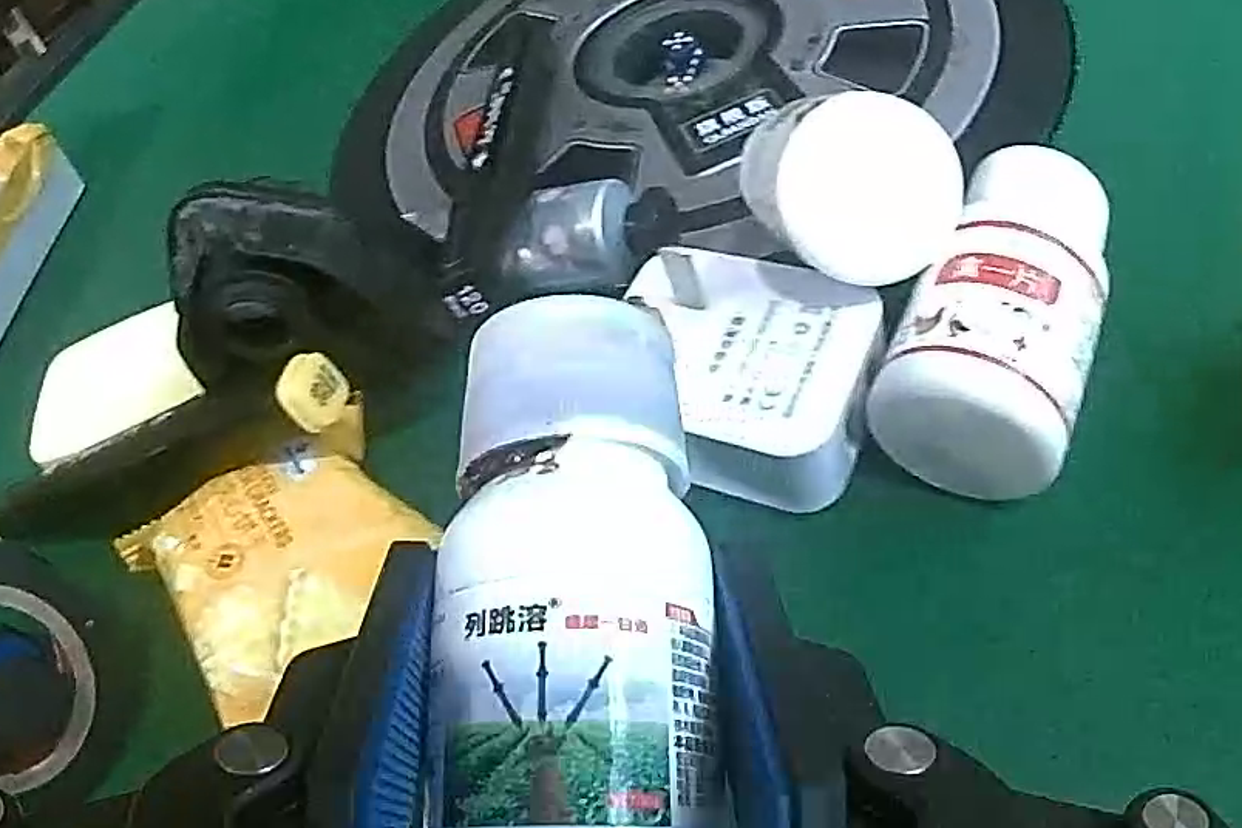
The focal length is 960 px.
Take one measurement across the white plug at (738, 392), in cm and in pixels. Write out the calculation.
True size ≈ 4.7 cm
Endpoints: (715, 492), (770, 262)
Size in pixels = sqrt((770 - 715)^2 + (492 - 262)^2) = 236 px
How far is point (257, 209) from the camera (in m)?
0.200
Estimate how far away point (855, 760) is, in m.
0.079
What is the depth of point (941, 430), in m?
0.157
